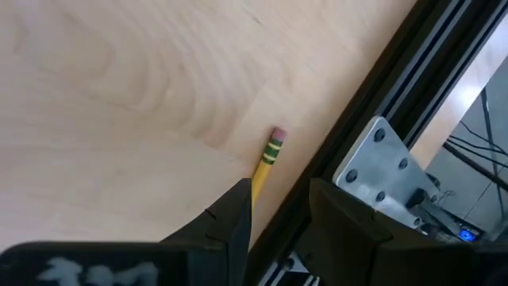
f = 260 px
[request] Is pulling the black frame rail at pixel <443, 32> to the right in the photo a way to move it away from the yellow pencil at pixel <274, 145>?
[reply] Yes.
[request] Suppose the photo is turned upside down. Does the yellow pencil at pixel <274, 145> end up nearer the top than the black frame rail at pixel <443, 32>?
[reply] Yes.
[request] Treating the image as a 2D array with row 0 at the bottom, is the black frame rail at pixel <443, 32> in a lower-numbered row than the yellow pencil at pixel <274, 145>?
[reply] No.
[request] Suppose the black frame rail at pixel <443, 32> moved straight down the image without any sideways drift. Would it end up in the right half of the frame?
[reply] Yes.
